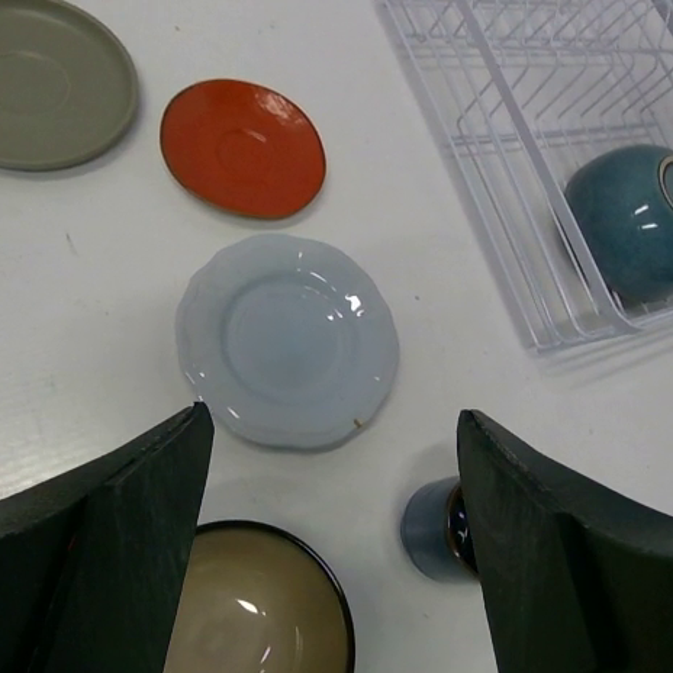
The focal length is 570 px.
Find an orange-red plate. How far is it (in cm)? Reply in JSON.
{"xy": [238, 144], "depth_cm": 42.2}
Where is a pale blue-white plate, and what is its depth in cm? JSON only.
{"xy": [287, 341], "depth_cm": 38.9}
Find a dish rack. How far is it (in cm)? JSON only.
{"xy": [535, 86], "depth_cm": 57.7}
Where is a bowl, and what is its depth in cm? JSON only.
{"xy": [644, 206], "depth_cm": 44.5}
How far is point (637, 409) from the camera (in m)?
0.49
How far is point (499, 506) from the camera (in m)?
0.11
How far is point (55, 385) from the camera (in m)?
0.34
